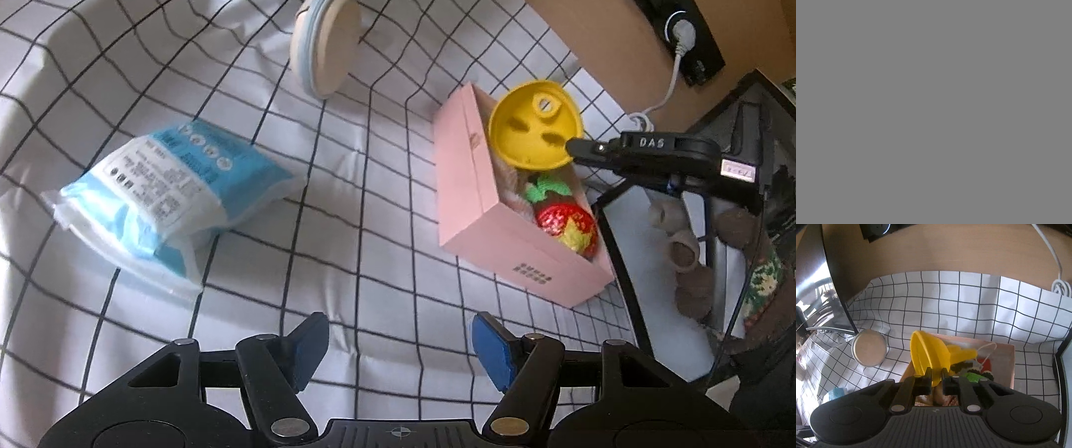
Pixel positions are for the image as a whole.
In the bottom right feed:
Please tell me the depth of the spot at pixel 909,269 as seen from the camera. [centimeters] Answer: In camera coordinates, the spot at pixel 909,269 has a depth of 29.9 cm.
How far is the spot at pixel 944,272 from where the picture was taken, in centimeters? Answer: Measured from the camera, the spot at pixel 944,272 is 26.7 cm away.
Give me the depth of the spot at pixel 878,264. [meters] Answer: From the viewpoint of this photo, the spot at pixel 878,264 is 0.318 m away.
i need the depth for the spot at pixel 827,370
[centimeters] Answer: Measured from the camera, the spot at pixel 827,370 is 32.5 cm away.
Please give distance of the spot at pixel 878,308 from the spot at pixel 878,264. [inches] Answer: The Euclidean distance from the spot at pixel 878,308 to the spot at pixel 878,264 measures 5.8 in.
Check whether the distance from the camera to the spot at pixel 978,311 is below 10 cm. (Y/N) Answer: N
